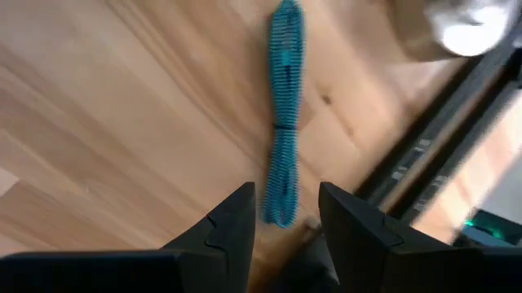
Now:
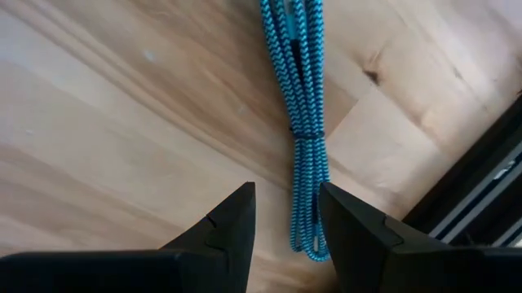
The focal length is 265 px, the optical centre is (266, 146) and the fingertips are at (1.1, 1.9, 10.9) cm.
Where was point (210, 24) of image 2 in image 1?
[236, 47]
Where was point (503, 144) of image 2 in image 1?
[401, 157]
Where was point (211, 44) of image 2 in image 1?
[234, 59]
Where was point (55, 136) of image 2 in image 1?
[110, 98]
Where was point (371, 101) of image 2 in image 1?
[324, 115]
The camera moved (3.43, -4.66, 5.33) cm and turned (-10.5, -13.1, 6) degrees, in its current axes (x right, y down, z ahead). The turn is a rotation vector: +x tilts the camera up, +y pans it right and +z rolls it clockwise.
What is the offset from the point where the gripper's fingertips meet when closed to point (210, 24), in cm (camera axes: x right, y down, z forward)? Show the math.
Match in image 1: (236, 47)
Lens distortion: small
With the camera's turn undone = (236, 47) rotated by (10.5, 13.1, -6) degrees = (283, -12)
Disparity in x = 283 - 210 = 73 px
Pixels from centre = 283 - 266 = 17 px
Depth = (focal length × move right - pixels from centre × move ahead) / disparity = (265 × 3.43 - 17 × 5.33) / 73 = (908.95 - 90.61) / 73 = 818.34 / 73 = 11.2 cm
Right of the camera = (x - centre x) × depth / focal length = (210 - 266) × 11.2 / 265 = -2.4 cm
Down from the camera = (y - centre y) × depth / focal length = (24 - 146) × 11.2 / 265 = -5.2 cm
From the fingertips = (right, down, depth) - fingertips = (-2.4, -5.2, 11.2) - (1.1, 1.9, 10.9) = (-3.5, -7.1, 0.3) cm
Would the fingertips close on that exact spot? no
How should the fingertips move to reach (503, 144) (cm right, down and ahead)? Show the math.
Match in image 1: (401, 157)
Lens distortion: small
With the camera's turn undone = (401, 157) rotated by (10.5, 13.1, -6) degrees = (490, 85)
Disparity in y = 85 - 144 = -59 px
Pixels from centre = 85 - 146 = -61 px
Depth = (focal length × move down - pixels from centre × move ahead) / disparity = (265 × (-4.66) - (-61) × 5.33) / (-59) = (-1234.9 - (-325.13)) / (-59) = -909.77 / (-59) = 15.4 cm
Right of the camera ≈ 14.0 cm
Down from the camera ≈ -0.1 cm
From the fingertips = (right, down, depth) - fingertips = (14.0, -0.1, 15.4) - (1.1, 1.9, 10.9) = (12.9, -2.0, 4.5) cm
Would the fingertips close on that exact spot? no
